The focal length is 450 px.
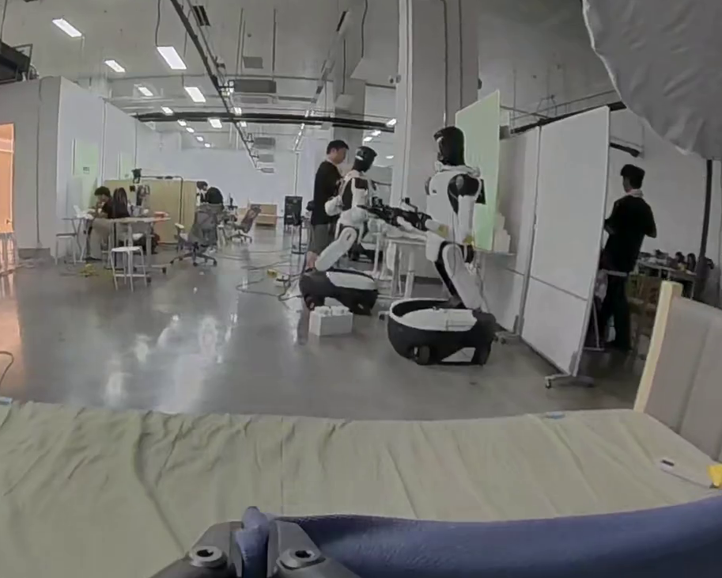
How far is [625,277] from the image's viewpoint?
3.82m

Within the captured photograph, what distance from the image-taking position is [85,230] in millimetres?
5562

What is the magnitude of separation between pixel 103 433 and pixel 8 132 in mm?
7051

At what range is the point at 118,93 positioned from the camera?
6.44m

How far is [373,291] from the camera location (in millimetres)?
4069

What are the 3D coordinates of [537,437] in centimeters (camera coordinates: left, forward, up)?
(-43.9, 101.5, -34.1)

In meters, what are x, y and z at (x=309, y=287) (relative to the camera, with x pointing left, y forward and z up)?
(0.454, 4.003, 0.019)

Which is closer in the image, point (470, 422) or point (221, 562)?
point (221, 562)

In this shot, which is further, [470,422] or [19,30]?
[19,30]

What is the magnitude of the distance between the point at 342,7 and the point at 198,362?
6436 mm

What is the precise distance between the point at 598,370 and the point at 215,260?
5018 mm

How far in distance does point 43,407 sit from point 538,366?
3.06 m

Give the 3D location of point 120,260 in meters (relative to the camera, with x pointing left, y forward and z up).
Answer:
(2.944, 5.017, 0.407)

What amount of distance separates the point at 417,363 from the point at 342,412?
3.044ft

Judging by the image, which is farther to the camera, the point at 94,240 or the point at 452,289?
the point at 94,240

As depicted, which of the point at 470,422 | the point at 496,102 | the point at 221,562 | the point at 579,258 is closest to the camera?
the point at 221,562

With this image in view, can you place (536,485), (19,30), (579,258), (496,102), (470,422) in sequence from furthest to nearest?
(19,30)
(496,102)
(579,258)
(470,422)
(536,485)

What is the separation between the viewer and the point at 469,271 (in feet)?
10.06

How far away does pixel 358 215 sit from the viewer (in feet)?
12.38

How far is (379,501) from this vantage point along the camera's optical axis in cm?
71.3

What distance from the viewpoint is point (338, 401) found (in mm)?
2300

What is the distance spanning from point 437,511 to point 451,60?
6342 millimetres

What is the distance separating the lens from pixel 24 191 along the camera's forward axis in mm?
5318
